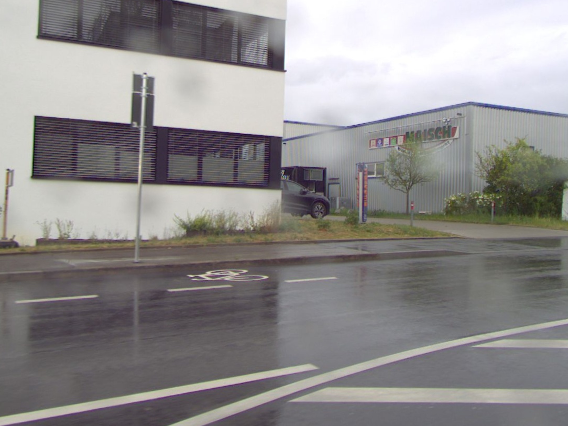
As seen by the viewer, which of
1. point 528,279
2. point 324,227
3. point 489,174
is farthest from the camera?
point 489,174

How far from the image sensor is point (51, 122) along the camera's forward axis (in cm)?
1347

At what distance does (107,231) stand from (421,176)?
2241 centimetres

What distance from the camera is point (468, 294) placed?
29857 millimetres

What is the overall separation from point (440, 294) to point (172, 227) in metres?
21.4

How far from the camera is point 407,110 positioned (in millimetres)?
33183

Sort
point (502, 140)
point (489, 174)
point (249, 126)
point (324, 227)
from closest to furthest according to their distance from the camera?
point (324, 227), point (249, 126), point (489, 174), point (502, 140)

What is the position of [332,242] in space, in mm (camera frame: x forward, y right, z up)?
(12446, 1076, -653)

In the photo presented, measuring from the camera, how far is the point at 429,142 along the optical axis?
1242 inches

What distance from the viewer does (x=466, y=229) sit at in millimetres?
18601

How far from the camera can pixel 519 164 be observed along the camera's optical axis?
84.0ft

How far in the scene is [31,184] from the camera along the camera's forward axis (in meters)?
13.1

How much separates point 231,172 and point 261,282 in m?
3.53

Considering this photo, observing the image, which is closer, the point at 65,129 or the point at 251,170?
the point at 65,129

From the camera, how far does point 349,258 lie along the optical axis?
10979mm

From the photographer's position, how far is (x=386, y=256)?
1152 cm

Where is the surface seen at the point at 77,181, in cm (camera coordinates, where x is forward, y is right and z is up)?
(1370, -575, 84)

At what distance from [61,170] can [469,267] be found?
23.1 meters

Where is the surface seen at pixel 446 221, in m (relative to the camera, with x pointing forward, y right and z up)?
(21.58, 6.23, -0.30)

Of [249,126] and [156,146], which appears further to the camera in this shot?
[249,126]

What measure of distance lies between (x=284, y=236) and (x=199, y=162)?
447 centimetres

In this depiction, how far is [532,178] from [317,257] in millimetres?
17882

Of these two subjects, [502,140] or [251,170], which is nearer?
[251,170]
